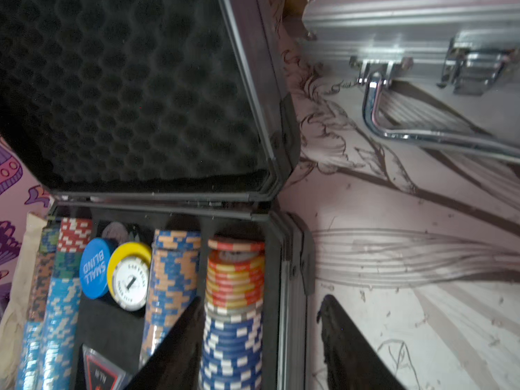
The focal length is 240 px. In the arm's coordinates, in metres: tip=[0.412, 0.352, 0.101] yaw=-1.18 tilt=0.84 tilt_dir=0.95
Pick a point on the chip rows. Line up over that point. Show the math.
Chip rows: pixel (234, 297)
Spot straight below the gripper: (326, 277)
Error right in the image ≈ -0.034 m
Error up in the image ≈ -0.004 m
Image right, in the arm's axes = (cos(yaw), sin(yaw)) = (cos(-1.18), sin(-1.18)) = (0.381, -0.925)
Image up, in the arm's axes = (-sin(yaw), cos(yaw)) = (0.925, 0.381)
Move = error right · image right + error up · image up = -0.034 · (0.381, -0.925) + (-0.004) · (0.925, 0.381) = (-0.017, 0.030) m
New position = tip + move = (0.412, 0.352) + (-0.017, 0.030) = (0.395, 0.382) m
Distance to move = √((-0.017)² + 0.030²) = 0.034 m
Lined up already (within 0.02 m)? 0.034 ≥ 0.02, so no
